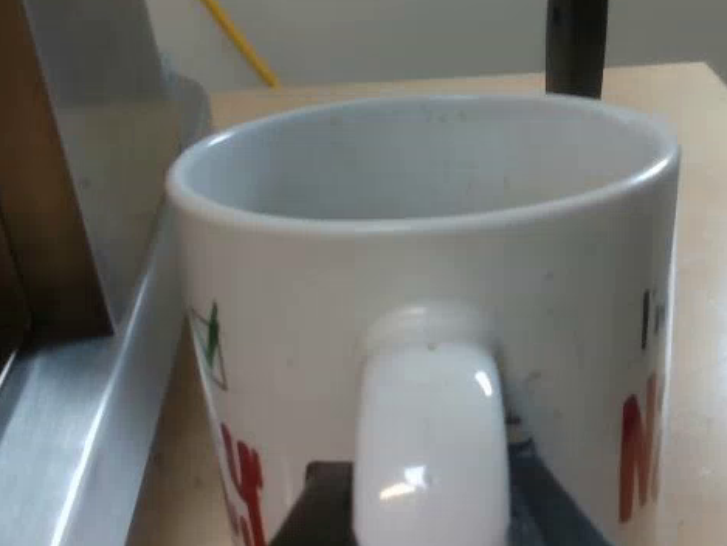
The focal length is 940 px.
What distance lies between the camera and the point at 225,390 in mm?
149

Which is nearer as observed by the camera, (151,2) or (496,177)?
(496,177)

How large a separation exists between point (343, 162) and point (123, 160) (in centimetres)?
11.1

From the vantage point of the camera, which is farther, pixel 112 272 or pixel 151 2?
pixel 151 2

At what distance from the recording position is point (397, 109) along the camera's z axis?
18.4cm

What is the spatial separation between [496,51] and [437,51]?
2.37 inches

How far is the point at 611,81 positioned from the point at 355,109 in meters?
0.376

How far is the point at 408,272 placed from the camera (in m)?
0.125

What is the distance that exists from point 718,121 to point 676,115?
0.021 metres

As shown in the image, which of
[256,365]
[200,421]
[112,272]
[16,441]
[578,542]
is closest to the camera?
[578,542]

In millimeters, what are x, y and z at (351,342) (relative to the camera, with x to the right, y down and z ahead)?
(-2, 9, 129)

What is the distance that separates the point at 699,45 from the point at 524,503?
35.16 inches

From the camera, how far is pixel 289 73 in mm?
995

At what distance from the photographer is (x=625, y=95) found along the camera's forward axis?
19.98 inches

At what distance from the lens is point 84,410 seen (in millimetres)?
227

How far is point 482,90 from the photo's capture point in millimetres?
524

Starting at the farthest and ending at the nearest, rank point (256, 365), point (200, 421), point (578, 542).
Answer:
point (200, 421), point (256, 365), point (578, 542)

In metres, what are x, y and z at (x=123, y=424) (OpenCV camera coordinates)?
(-0.059, 0.037, 0.236)

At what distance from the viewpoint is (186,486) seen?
0.901ft

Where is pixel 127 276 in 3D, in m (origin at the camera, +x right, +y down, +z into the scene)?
(-0.066, 0.001, 0.270)

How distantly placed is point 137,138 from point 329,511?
0.219m

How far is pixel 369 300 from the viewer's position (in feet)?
0.415
